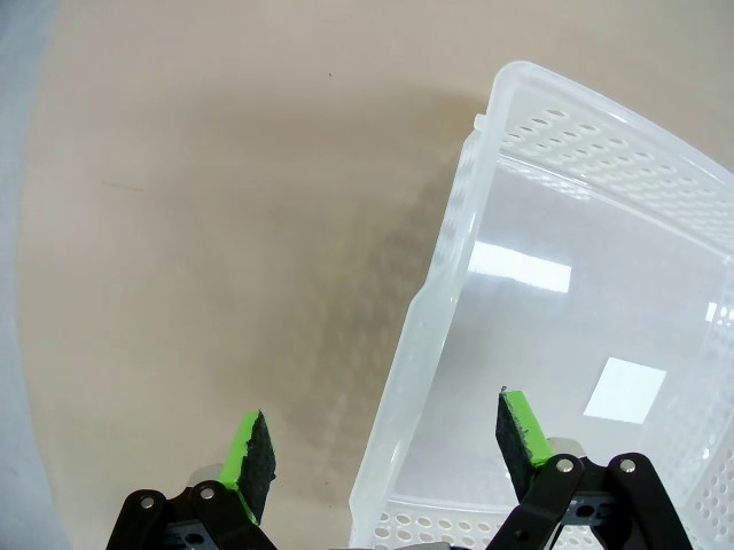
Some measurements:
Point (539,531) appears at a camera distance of 72 millimetres.
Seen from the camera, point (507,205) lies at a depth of 182 millimetres.
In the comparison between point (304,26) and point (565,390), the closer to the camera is point (304,26).
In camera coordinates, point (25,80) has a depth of 151 millimetres.
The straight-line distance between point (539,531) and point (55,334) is 231 millimetres.
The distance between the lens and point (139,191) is 170 millimetres.
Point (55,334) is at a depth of 182 millimetres.
